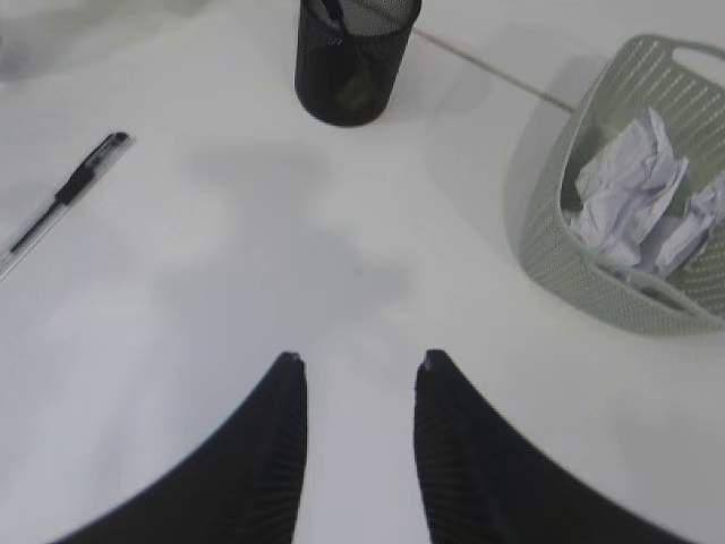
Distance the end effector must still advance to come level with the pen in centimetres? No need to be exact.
30

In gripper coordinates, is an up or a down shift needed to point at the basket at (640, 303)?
down

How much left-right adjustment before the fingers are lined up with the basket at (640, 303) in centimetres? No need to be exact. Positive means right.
18

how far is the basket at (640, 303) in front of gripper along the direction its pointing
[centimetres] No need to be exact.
20

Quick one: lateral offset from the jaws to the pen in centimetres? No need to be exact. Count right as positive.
-18

